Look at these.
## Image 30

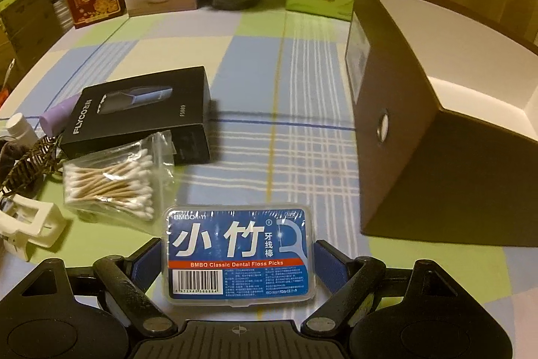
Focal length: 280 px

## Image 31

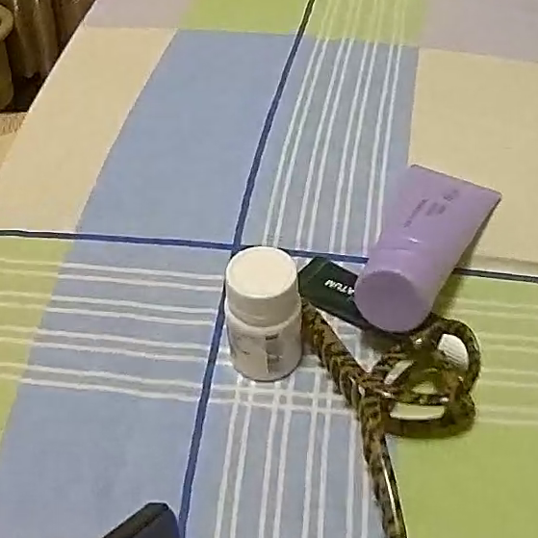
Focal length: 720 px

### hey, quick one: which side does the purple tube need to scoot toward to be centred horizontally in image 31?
Left

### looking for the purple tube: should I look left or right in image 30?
Left

